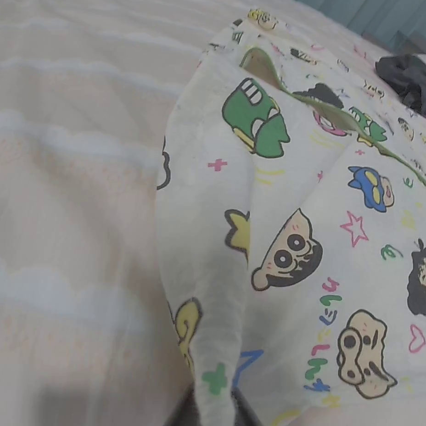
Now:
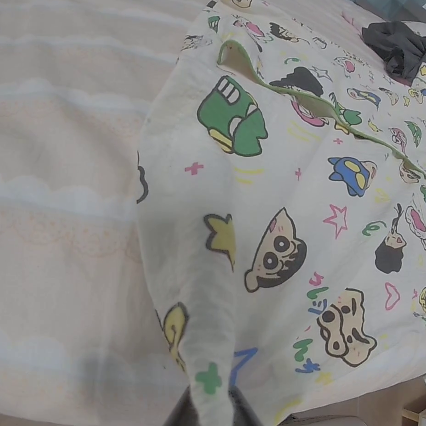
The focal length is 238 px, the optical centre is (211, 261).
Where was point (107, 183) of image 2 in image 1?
[81, 264]
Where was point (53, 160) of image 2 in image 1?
[14, 226]
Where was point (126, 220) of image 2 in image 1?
[105, 322]
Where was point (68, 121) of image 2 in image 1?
[39, 169]
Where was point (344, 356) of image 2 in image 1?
moved
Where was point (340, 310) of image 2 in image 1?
moved
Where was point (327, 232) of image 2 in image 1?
moved
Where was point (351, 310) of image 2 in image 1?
moved
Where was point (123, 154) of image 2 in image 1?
[105, 221]
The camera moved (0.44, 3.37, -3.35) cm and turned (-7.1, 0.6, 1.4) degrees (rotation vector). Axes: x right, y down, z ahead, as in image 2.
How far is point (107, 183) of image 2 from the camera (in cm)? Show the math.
Match in image 1: (81, 264)
Lens distortion: too large to triangulate
Estimated depth ≈ 11.7 cm
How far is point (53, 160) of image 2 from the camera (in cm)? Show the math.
Match in image 1: (14, 226)
Lens distortion: too large to triangulate
Estimated depth ≈ 11.1 cm
